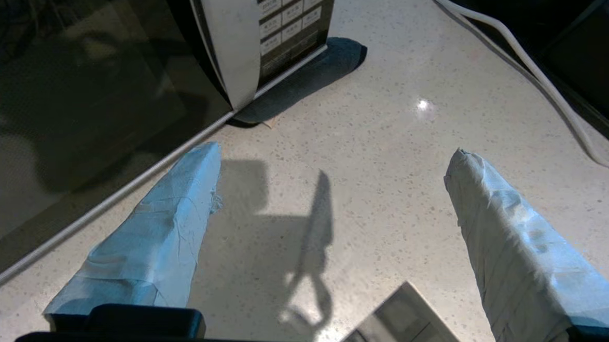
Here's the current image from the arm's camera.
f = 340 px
whats closer to the camera pixel column 344, row 142 or pixel column 16, row 204
Answer:
pixel column 16, row 204
What's the depth to pixel column 400, row 238? Use centimeters. A rough figure will do. Say it as you would aloud.
Answer:
thirty-three centimetres
Next: pixel column 267, row 29 or pixel column 550, row 161, which is closer to the camera?
Answer:
pixel column 267, row 29
Camera-to-pixel column 423, row 267 range? Use centimeters. A rough figure will do. Say it as you would aloud.
Answer:
thirty-two centimetres
what is distance of pixel column 293, row 261 to the camera
Use centimeters. A rough figure will do. Say it as you would aloud.
Answer:
thirty-one centimetres
Kindly provide the distance between pixel column 550, row 161 and pixel column 400, row 238. Use centimeters. A rough figure will do. Say it as you would aloud.
Answer:
twenty centimetres
